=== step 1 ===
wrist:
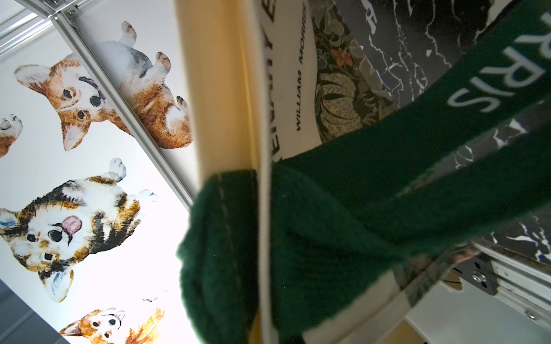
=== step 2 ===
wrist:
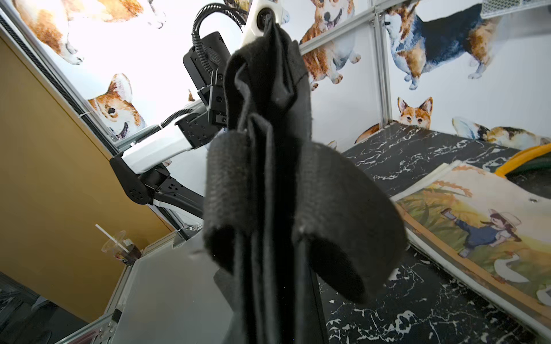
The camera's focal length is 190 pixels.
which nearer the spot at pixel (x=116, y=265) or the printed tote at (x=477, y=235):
The printed tote at (x=477, y=235).
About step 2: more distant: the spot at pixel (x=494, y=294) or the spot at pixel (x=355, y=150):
The spot at pixel (x=355, y=150).
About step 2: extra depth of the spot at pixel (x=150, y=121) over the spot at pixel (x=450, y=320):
363 mm.
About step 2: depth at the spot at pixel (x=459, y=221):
413 mm.
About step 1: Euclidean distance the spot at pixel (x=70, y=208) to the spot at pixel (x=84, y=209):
32 mm.
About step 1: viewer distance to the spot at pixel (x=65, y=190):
514 mm.
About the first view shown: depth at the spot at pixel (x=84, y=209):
531 mm.
